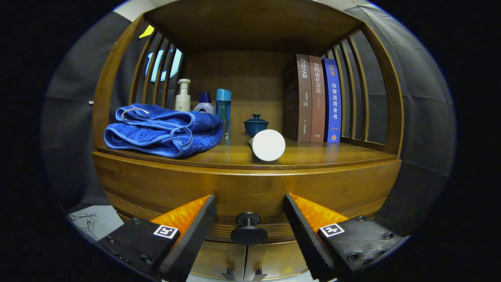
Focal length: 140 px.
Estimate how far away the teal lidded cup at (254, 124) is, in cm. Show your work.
Real span ≈ 5.8 cm
Edges: (245, 130), (263, 119)
Span in the image = √((263 − 245)² + (130 − 119)²) = 21 px
Distance = focal length × real span ÷ span in the image = 140 × 5.8 ÷ 21 = 38.7 cm
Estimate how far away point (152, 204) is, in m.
0.136
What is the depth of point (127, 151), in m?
0.153
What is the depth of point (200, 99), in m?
0.371
